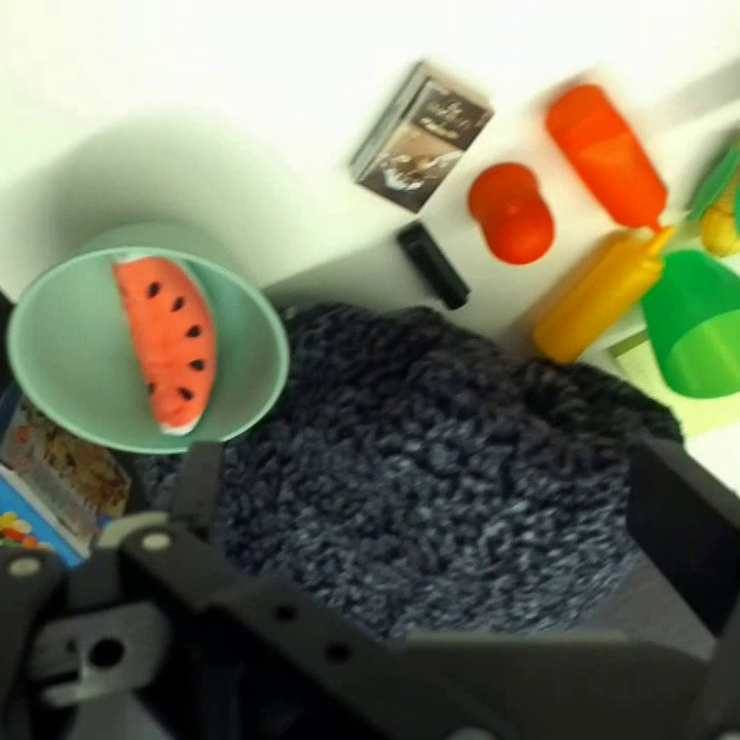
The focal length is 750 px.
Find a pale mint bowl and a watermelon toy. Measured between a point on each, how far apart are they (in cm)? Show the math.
Pale mint bowl: at (64, 356), depth ≈ 49.1 cm
Watermelon toy: at (171, 344), depth ≈ 48.4 cm
Gap in the image plane ≈ 7.1 cm
Depth gap = 49.1 - 48.4 = 0.7 cm
Distance = √(gap in the image plane² + depth gap²) = √(7.1² + 0.7²) = 7.1 cm
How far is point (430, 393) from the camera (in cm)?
42.4
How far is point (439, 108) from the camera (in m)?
0.422
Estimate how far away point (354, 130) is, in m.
0.451
